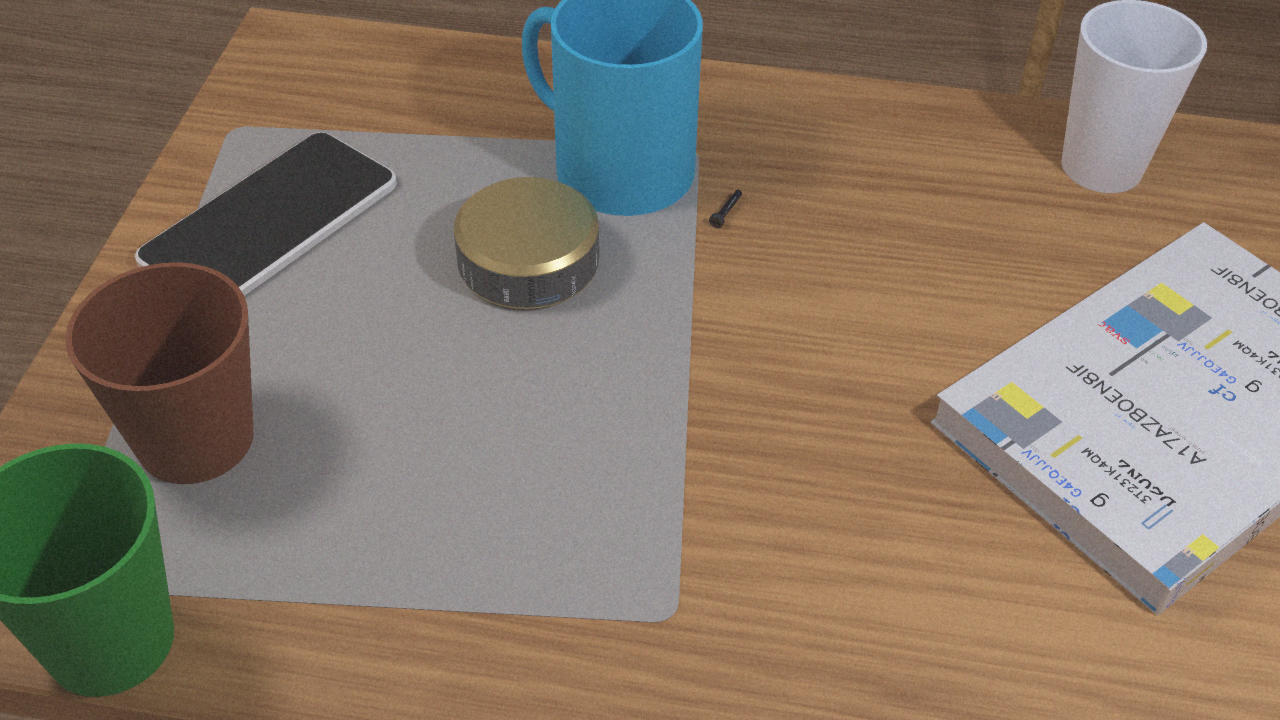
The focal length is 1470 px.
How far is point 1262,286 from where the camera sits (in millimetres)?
848

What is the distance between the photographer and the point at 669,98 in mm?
858

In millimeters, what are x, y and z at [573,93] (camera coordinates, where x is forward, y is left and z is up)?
(861, 39, 156)

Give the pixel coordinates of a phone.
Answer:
(275, 212)

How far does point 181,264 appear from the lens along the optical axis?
2.471ft

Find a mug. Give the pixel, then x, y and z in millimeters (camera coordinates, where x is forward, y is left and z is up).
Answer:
(618, 107), at (854, 12, 147)

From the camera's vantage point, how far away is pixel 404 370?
0.826m

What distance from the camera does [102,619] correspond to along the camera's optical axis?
0.632m

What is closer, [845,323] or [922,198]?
[845,323]

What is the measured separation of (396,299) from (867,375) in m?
0.277

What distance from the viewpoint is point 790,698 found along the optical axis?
2.264 feet

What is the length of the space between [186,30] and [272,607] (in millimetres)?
1696

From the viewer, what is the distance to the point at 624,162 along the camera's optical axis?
0.884 m

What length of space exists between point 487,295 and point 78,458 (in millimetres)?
265

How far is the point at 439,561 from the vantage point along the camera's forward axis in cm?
73.9

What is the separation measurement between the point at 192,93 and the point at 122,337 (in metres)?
1.451

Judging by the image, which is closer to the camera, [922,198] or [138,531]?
[138,531]

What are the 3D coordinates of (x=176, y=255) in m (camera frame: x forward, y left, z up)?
(0.874, 0.276, 0.062)

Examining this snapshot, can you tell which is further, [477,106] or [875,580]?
[477,106]
